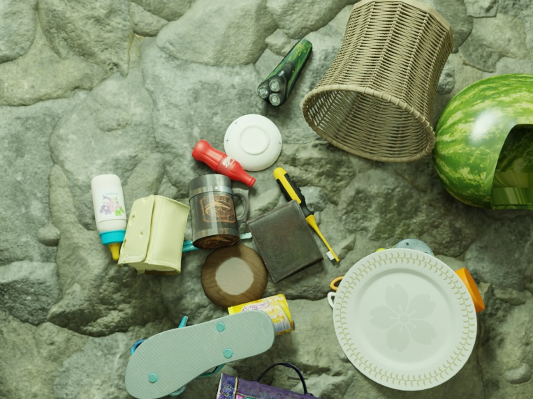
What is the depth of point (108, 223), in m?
1.061
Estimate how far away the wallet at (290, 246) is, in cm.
110.8
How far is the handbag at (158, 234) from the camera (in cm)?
105.5
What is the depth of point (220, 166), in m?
1.105
